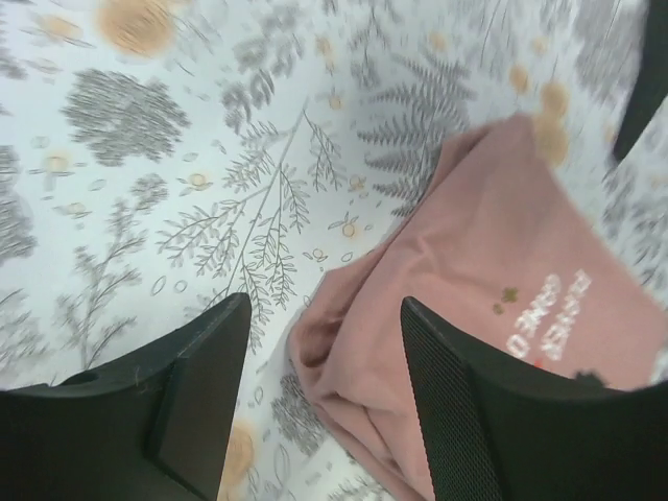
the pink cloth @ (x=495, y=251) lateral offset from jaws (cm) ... right 11.4
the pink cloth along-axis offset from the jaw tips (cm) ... 9.5
